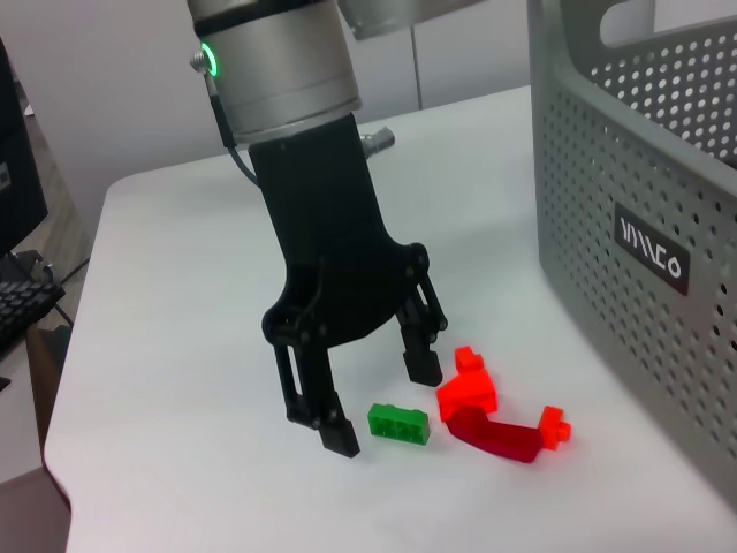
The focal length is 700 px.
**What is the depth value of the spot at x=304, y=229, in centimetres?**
30.2

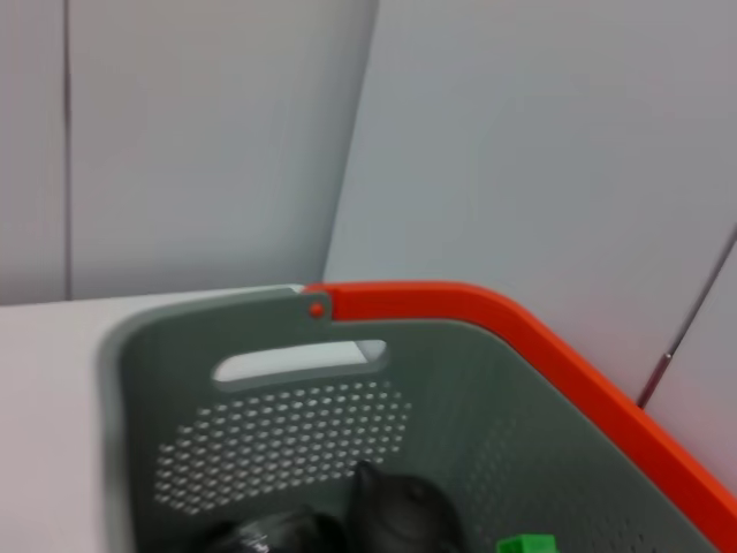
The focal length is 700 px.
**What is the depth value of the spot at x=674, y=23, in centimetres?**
36.5

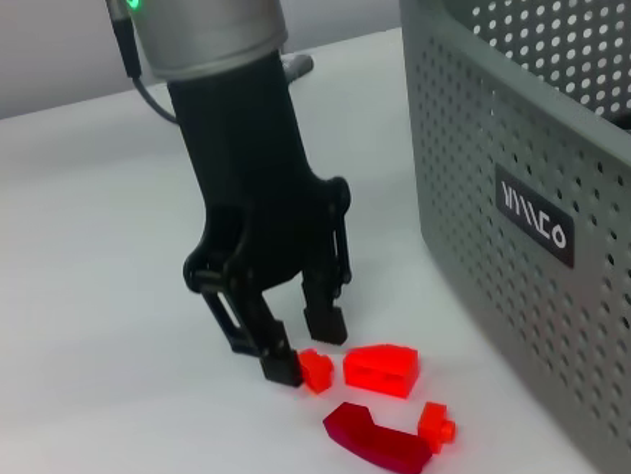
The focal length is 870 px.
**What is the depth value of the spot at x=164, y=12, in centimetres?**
32.5

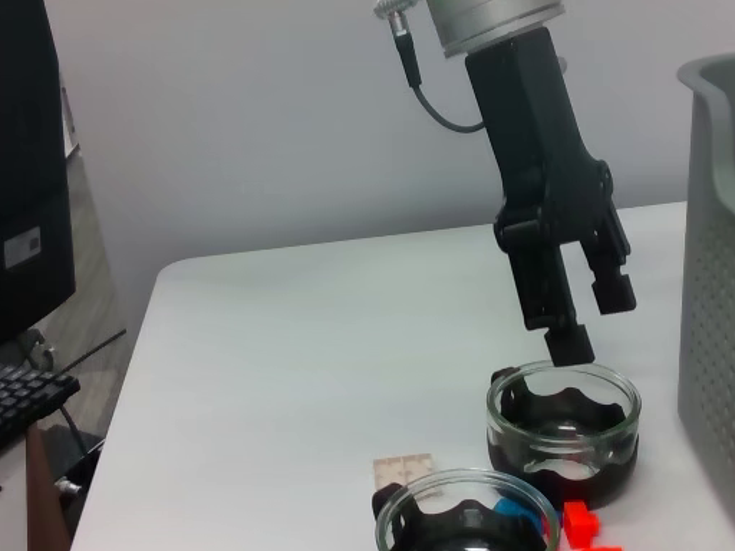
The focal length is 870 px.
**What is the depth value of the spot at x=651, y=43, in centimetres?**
73.7

